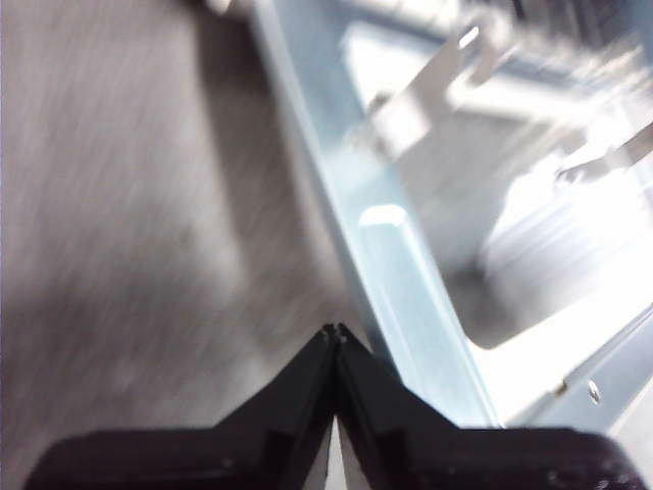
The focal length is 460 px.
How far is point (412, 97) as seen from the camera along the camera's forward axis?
0.550 feet

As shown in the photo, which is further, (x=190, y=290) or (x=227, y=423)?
(x=190, y=290)

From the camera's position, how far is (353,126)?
0.166 metres

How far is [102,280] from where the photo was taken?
0.452 ft

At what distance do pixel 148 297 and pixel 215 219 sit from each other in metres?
0.037

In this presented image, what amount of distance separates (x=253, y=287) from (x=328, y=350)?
68 millimetres

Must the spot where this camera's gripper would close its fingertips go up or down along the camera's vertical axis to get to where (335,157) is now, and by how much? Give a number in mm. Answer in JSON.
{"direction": "up", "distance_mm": 59}

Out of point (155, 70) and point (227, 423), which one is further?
point (155, 70)

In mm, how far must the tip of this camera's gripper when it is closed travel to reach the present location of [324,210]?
49

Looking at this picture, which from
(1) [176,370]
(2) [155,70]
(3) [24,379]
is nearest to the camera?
(3) [24,379]

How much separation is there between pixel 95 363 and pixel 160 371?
1.9cm

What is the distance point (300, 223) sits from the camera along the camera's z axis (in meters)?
0.193

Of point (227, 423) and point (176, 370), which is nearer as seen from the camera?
point (227, 423)

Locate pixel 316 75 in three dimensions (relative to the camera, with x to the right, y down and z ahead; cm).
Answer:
(-0.6, -6.0, 16.3)

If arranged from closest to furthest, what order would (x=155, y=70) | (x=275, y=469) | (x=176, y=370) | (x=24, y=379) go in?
(x=275, y=469) → (x=24, y=379) → (x=176, y=370) → (x=155, y=70)

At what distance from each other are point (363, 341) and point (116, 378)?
9.8 cm

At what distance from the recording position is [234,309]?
0.164 m

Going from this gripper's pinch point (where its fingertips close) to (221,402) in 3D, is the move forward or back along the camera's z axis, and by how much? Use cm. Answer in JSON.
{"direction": "forward", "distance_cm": 3.0}

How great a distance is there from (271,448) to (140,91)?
141 millimetres

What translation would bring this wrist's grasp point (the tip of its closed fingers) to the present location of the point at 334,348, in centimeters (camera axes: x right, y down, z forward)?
(-0.1, -0.4, -1.0)

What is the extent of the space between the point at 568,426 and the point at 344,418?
166mm

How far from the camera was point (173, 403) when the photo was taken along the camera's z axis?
0.143m

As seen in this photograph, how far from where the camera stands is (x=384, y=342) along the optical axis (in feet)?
0.469

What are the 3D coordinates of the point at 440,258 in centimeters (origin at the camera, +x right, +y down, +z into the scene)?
(5.4, 0.7, 23.3)

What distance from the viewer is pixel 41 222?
0.429 feet

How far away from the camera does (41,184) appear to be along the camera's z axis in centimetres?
13.3

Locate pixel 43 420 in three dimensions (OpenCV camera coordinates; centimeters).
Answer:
(-7.5, 4.5, 12.0)
